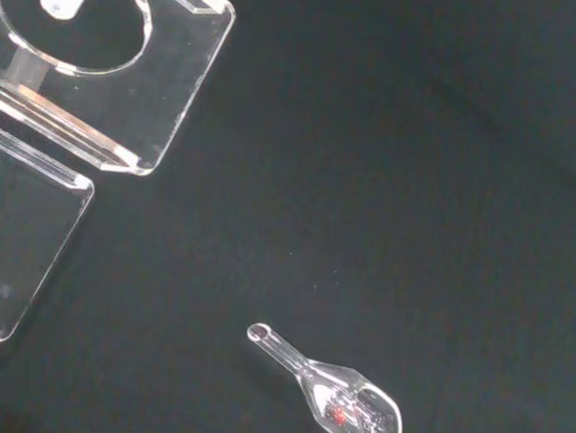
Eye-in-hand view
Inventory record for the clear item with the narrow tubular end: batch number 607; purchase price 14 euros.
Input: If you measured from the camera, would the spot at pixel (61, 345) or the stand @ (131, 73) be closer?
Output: the stand @ (131, 73)
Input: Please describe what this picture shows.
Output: The picture shows a dark surface with clear, transparent items on it: flat pieces with rounded corners at the upper left, and a small vessel with a narrow tubular end near the bottom.
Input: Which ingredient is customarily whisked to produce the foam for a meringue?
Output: Egg whites
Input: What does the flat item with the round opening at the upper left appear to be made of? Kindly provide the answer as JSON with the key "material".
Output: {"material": "clear plastic"}
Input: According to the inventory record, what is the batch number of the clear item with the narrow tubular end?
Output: Batch number 607
